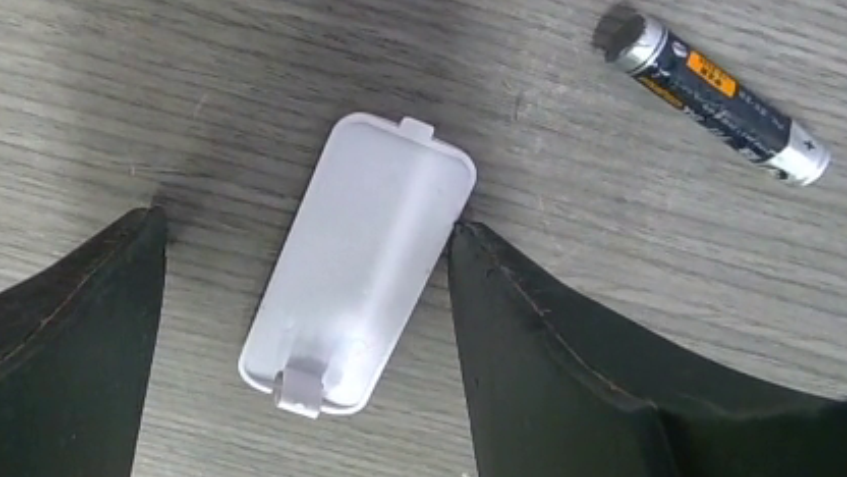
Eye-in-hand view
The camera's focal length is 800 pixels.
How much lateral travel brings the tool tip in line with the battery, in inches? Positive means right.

2.5

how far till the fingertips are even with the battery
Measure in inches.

0.4

